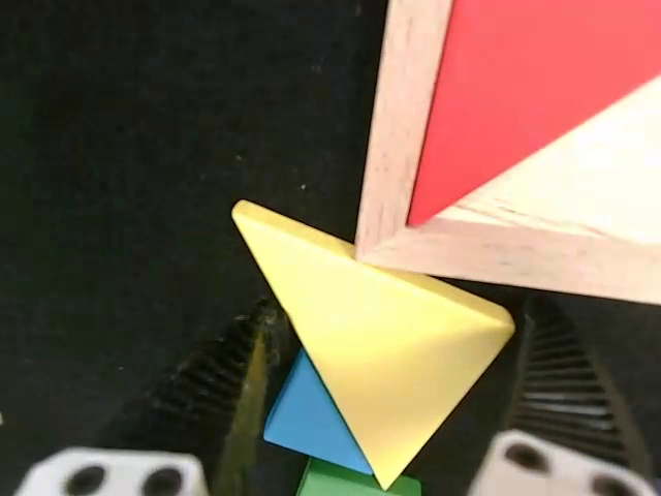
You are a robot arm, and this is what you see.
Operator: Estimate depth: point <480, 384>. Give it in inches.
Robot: Roughly 5.1 inches.
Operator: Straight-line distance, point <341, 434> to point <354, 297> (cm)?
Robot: Just about 5.1 centimetres.
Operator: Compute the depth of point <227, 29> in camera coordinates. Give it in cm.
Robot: 8.8 centimetres from the camera.
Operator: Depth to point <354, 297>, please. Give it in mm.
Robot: The depth is 112 millimetres.
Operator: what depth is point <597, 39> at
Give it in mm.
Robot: It's roughly 77 millimetres from the lens.
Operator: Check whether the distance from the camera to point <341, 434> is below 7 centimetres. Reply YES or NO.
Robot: NO
